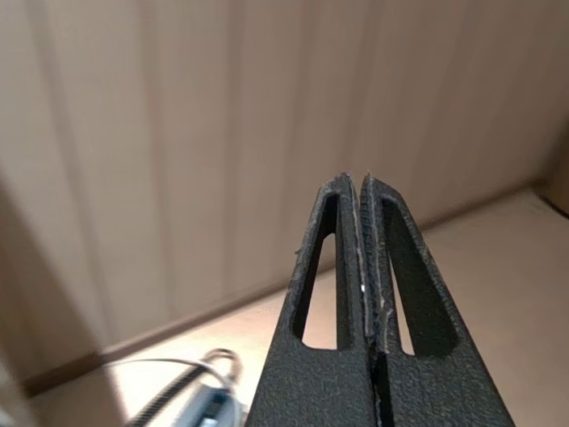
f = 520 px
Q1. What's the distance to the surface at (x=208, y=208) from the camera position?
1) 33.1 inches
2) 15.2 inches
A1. 1

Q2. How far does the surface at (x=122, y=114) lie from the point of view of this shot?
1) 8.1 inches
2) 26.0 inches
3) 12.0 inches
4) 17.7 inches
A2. 2

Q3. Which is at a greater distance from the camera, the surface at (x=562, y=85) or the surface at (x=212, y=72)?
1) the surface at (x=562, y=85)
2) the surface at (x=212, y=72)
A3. 1

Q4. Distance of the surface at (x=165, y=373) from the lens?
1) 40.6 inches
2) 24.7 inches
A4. 1

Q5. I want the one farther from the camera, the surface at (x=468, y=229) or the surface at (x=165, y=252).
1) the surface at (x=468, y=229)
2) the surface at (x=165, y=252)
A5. 1

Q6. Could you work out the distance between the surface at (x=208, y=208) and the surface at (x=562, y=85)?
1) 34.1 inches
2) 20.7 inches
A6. 1

